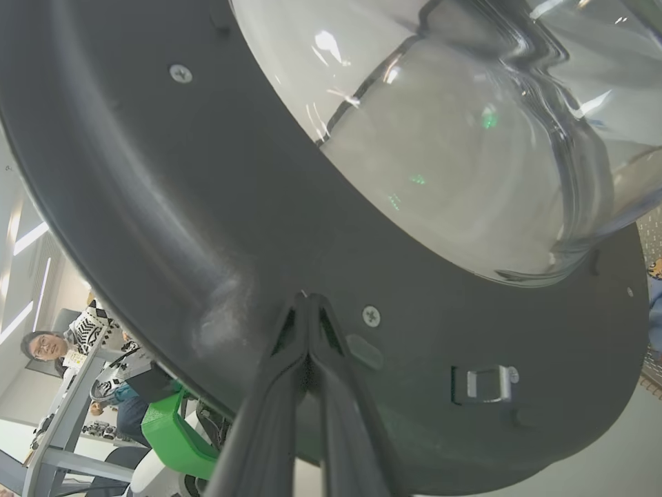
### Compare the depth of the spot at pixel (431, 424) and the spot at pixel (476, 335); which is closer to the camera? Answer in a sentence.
In the depth comparison of the spot at pixel (431, 424) and the spot at pixel (476, 335), the closer one is the spot at pixel (431, 424).

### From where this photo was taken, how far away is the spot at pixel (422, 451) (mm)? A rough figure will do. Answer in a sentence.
The spot at pixel (422, 451) is at a depth of 122 mm.

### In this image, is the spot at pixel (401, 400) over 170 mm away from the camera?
no

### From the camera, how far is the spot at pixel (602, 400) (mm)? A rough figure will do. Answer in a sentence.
The distance from the camera to the spot at pixel (602, 400) comes out to 177 mm.

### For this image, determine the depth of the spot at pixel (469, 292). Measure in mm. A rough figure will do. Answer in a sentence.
From where the picture was taken, the spot at pixel (469, 292) is about 157 mm away.

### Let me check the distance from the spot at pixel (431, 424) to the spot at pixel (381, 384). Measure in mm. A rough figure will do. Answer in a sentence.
The real-world distance between the spot at pixel (431, 424) and the spot at pixel (381, 384) is approximately 25 mm.

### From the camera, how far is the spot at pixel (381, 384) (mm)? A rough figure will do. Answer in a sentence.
From the viewpoint of this photo, the spot at pixel (381, 384) is 121 mm away.

